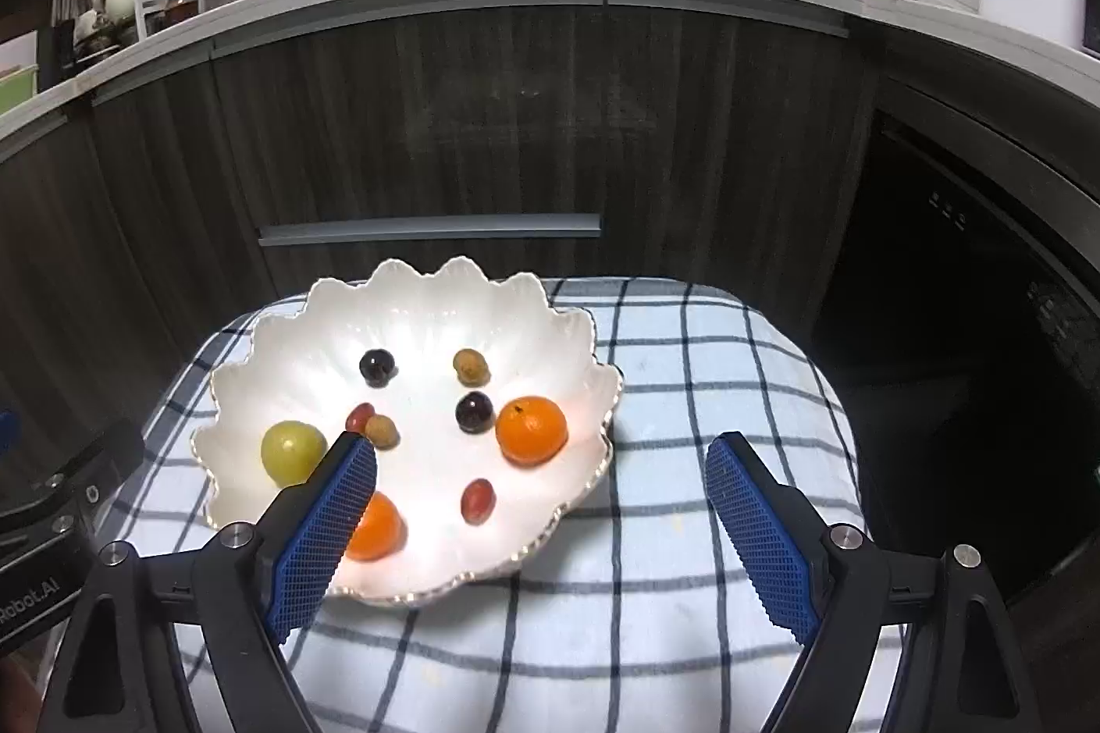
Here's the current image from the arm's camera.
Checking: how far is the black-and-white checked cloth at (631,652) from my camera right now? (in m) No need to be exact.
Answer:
0.21 m, roughly.
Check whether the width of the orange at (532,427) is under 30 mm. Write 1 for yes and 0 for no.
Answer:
0
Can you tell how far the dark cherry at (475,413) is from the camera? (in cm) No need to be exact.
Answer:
33 cm from the camera.
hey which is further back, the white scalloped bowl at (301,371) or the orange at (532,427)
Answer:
The white scalloped bowl is deeper.
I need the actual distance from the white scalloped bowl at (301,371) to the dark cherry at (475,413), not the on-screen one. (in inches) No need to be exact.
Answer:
Just about 6 in.
